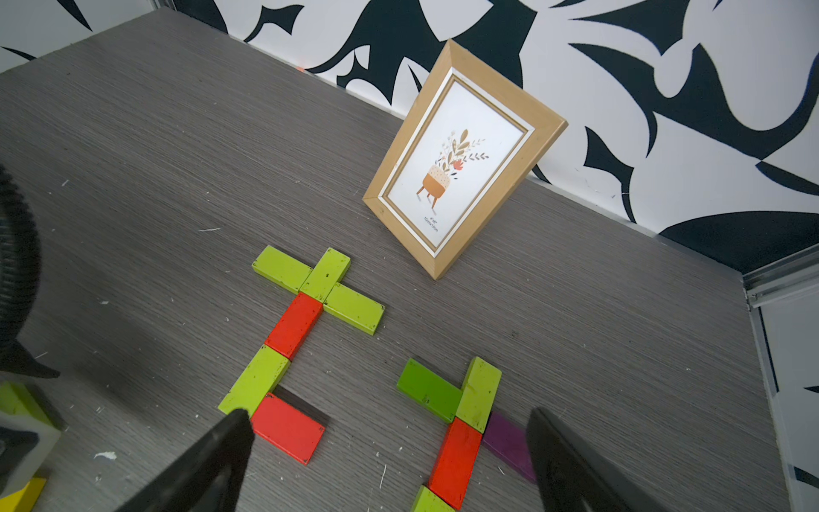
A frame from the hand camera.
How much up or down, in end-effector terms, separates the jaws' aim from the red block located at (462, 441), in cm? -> Aligning the fingers with the red block located at (462, 441), as seen in the wrist camera, takes a vertical move of 16.1 centimetres down.
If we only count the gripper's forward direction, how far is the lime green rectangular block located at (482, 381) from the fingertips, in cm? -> Looking down the gripper's axis, the fingertips are behind the lime green rectangular block located at (482, 381) by 13.9 centimetres.
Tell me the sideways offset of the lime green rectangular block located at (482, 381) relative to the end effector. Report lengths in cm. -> The horizontal offset in the image from the tool tip to the lime green rectangular block located at (482, 381) is 8.4 centimetres to the right.
